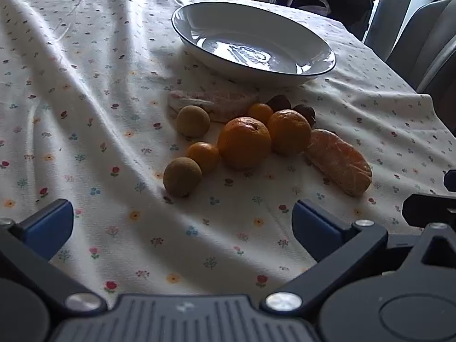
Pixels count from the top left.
**Question:** Up or down in the image: which way must the white bowl @ <252, 45> move to reach the small brown fruit @ <183, 174>?
**Answer:** Down

**Question:** At a 0.05 m opening, is the small brown fruit @ <183, 174> too wide for the gripper fingers? (yes/no)
**Answer:** No

**Question:** To place the white bowl @ <252, 45> at the small brown fruit @ <183, 174>, which direction across the image would it travel, left or right?
**Answer:** Left

**Question:** From where the camera sits, is the white bowl @ <252, 45> closer or farther than the small brown fruit @ <183, 174>?
**Answer:** Farther

